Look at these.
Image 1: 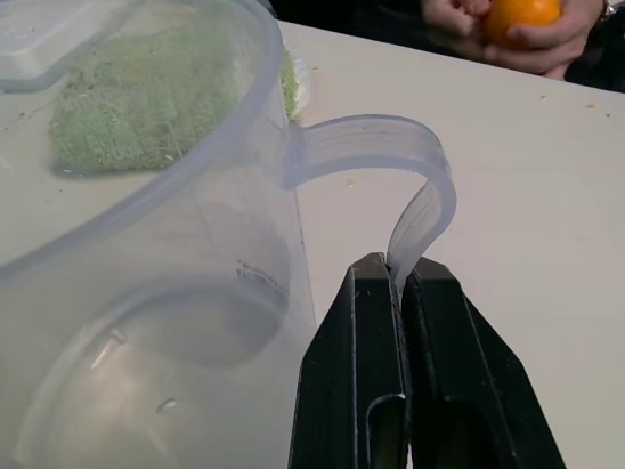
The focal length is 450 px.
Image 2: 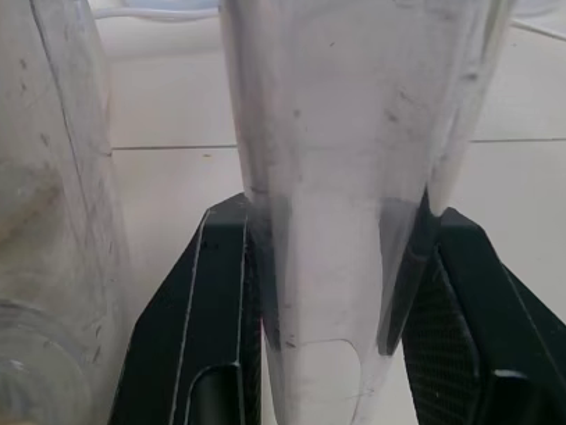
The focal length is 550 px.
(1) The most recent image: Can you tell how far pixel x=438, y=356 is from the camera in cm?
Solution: 7.2 centimetres
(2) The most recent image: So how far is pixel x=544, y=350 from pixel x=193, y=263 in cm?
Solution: 4.2 centimetres
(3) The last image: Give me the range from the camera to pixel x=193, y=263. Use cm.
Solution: 7.0 centimetres
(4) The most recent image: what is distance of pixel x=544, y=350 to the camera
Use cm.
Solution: 6.5 centimetres
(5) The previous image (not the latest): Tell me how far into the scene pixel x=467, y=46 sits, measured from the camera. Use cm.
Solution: 45.3 centimetres
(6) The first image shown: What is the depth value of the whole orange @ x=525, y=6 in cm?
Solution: 40.6 centimetres
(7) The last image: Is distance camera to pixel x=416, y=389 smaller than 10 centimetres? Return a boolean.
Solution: true
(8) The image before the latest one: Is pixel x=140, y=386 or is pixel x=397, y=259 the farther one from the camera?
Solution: pixel x=140, y=386
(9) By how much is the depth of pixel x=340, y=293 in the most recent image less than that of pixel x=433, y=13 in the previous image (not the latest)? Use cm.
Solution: 38.1 centimetres
